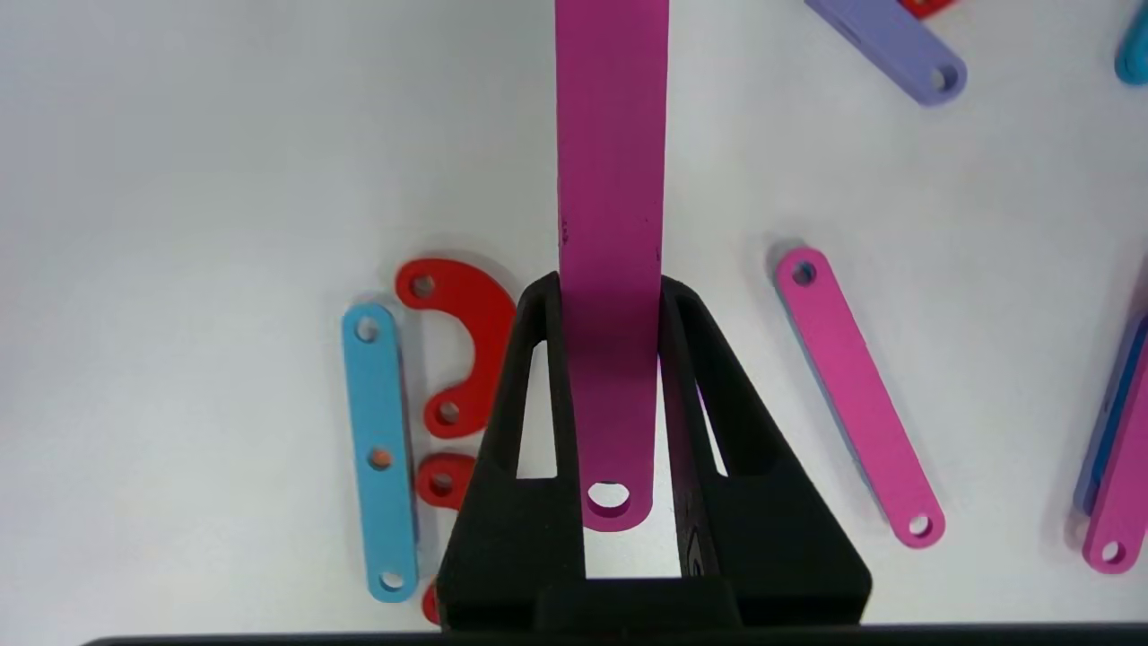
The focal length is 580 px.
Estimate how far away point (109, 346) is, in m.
0.233
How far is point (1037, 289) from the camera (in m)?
0.229
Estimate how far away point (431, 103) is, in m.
0.221
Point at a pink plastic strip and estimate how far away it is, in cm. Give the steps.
Location: (819, 312)
Opposite edges: (791, 251), (926, 546)
Span in pixels = √((926 − 791)² + (546 − 251)²) = 324 px
Real span ≈ 13.2 cm
Depth = focal length × real span ÷ span in pixels = 580 × 13.2 ÷ 324 = 23.6 cm
